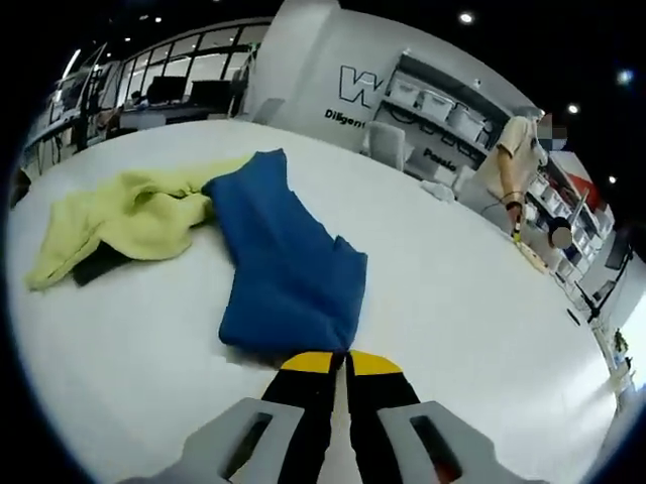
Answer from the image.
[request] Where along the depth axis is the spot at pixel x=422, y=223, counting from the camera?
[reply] The camera's distance to the spot at pixel x=422, y=223 comes out to 398 mm.
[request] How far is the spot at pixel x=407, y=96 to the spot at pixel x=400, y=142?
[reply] The distance of the spot at pixel x=407, y=96 from the spot at pixel x=400, y=142 is about 1175 mm.
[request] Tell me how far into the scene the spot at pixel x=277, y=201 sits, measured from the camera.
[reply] The camera sees the spot at pixel x=277, y=201 at a depth of 229 mm.
